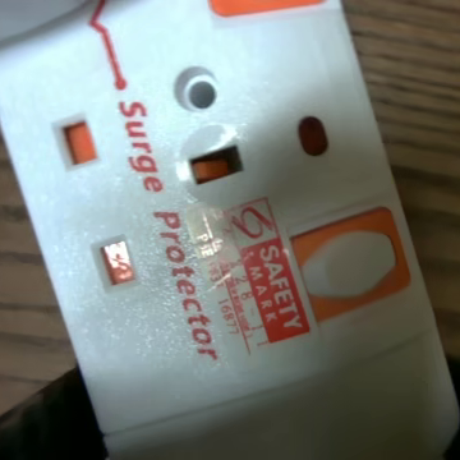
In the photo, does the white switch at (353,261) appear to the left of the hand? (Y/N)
N
